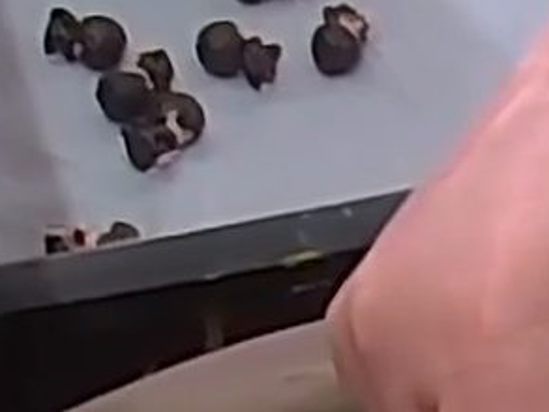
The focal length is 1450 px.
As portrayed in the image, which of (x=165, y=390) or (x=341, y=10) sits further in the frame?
(x=341, y=10)

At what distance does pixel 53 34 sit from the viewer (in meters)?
0.682

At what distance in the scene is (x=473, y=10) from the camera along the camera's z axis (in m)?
0.739

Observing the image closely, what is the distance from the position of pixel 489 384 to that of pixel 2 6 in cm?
55.0

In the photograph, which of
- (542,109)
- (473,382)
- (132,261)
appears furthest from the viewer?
(132,261)

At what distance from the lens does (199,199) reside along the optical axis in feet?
2.053

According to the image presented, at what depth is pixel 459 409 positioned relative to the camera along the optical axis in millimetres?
190

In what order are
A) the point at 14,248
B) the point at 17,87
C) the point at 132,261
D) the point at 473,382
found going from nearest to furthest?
the point at 473,382
the point at 132,261
the point at 14,248
the point at 17,87

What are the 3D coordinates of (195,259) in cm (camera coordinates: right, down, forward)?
(-2.4, 1.6, 43.5)

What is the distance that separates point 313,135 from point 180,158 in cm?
6.8

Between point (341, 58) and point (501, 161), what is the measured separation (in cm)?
48.6

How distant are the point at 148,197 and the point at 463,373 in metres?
0.438

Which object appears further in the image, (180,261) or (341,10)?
(341,10)

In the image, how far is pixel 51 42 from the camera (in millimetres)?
685

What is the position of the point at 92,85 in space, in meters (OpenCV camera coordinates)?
(-0.084, -0.056, 0.667)

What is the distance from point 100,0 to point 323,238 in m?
0.307

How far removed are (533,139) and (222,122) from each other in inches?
17.79

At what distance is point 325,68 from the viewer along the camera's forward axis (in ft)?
2.281

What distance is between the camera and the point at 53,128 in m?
0.649

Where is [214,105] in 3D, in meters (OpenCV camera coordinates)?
(-0.027, -0.046, 0.662)

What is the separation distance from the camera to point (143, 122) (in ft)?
2.106

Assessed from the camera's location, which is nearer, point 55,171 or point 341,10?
point 55,171

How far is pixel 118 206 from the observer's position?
2.019ft
